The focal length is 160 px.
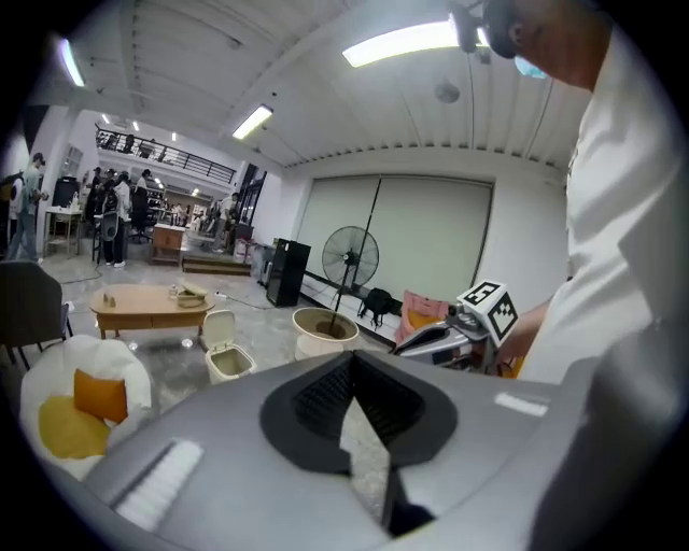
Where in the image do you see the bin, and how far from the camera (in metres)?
(228, 356), 0.795 metres

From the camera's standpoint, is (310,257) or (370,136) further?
(310,257)

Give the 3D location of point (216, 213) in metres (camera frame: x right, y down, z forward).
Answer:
(-3.260, -1.504, 3.326)

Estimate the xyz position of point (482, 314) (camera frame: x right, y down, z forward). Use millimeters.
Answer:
(174, 53, 167)

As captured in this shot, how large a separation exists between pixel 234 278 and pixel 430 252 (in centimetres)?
362.5

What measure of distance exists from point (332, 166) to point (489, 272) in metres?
3.272

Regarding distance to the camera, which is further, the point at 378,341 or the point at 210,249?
the point at 210,249

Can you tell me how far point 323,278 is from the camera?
325.4 cm

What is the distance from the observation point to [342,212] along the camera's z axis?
10.083 ft

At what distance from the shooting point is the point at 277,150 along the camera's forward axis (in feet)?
9.662

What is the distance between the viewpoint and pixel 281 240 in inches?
95.55

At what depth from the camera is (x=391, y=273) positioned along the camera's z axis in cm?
249.3

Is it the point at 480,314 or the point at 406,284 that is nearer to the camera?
the point at 480,314

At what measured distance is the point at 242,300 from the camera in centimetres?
221.2

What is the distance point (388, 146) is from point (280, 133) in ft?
6.454

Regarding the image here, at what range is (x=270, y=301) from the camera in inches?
97.92

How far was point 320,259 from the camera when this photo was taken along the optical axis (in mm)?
3327

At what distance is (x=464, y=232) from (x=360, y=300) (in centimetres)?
181.9
